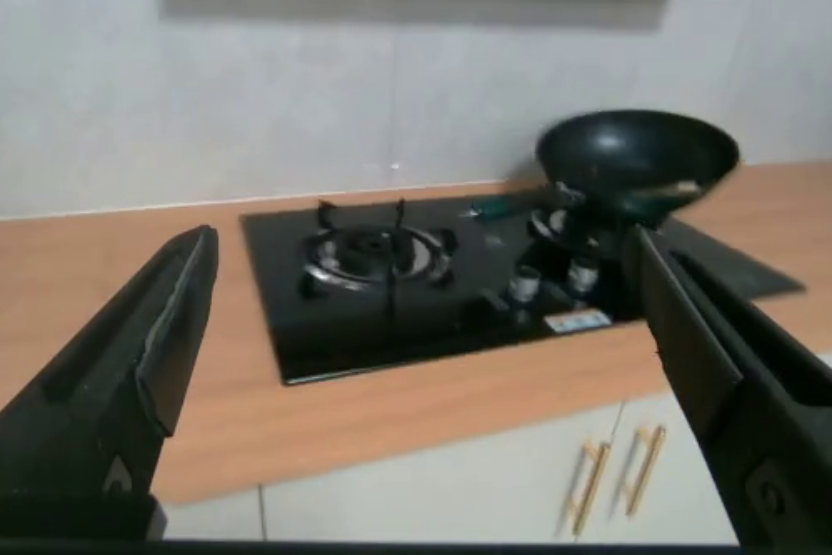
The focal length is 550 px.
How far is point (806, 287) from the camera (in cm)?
75.9
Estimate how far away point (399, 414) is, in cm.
52.5
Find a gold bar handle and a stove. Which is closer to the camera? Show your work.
Gold bar handle: pixel (654, 439), depth ≈ 63.1 cm
Stove: pixel (402, 282), depth ≈ 70.3 cm
Compare the depths: 63.1 < 70.3
Closer: gold bar handle
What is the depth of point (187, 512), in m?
0.484
